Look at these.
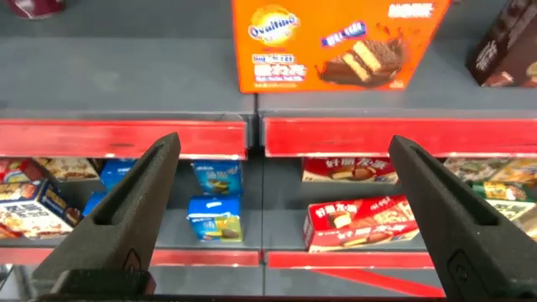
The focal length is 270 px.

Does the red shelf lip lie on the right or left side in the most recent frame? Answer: Left.
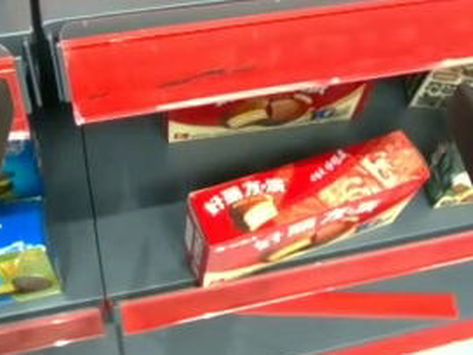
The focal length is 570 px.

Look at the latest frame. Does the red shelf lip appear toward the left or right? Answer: Left.
